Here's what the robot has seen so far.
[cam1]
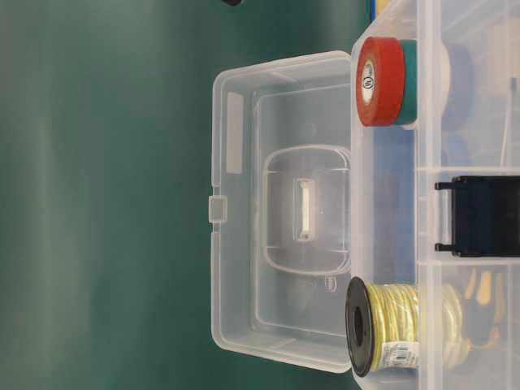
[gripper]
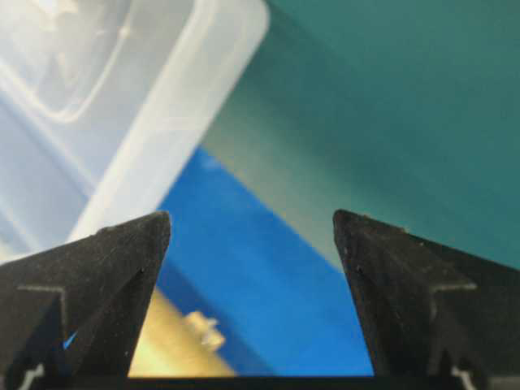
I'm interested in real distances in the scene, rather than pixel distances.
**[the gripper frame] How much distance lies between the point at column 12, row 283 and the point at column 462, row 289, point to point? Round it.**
Around 3 in.

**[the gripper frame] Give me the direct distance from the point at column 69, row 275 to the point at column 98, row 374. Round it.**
Around 1 in.

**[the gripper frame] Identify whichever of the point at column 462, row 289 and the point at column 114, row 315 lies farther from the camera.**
The point at column 114, row 315.

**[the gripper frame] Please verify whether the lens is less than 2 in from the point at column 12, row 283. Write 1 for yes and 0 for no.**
0

